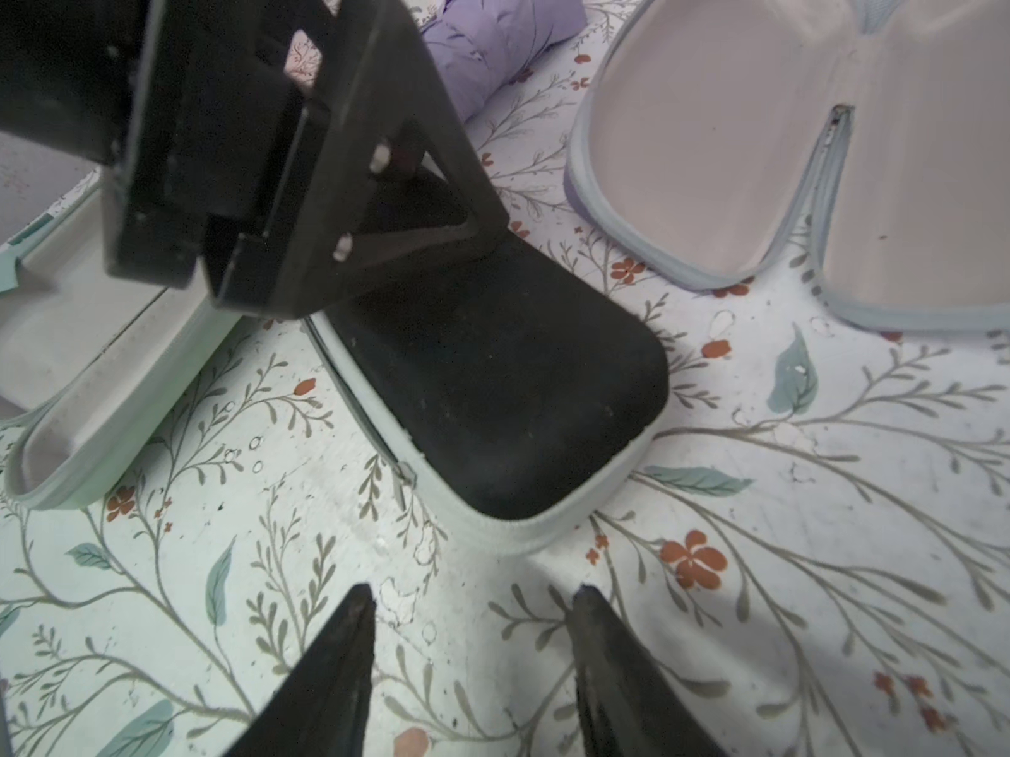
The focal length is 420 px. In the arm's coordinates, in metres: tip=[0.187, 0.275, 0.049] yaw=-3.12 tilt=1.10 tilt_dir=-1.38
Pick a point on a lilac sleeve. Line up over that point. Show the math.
Lilac sleeve: pixel (485, 38)
Where the gripper would land: (515, 629)
Error right in the picture ≈ 0.009 m (measured in the arm's xy plane; from this camera angle, the point appears left of the landing spot)
Error up in the picture ≈ 0.266 m
Picture right, in the arm's axes = (cos(yaw), sin(yaw)) = (cos(-3.12), sin(-3.12)) = (-1.000, -0.022)
Picture up, in the arm's axes = (-sin(yaw), cos(yaw)) = (0.022, -1.000)
Move = error right × picture right + error up × picture up = 0.009 × (-1.000, -0.022) + 0.266 × (0.022, -1.000) = (-0.003, -0.266) m
Goal = tip + move = (0.187, 0.275) + (-0.003, -0.266) = (0.184, 0.009) m
Length of the move = √((-0.003)² + (-0.266)²) = 0.266 m
Already lined up (within 0.02 m)? 0.266 ≥ 0.02, so no
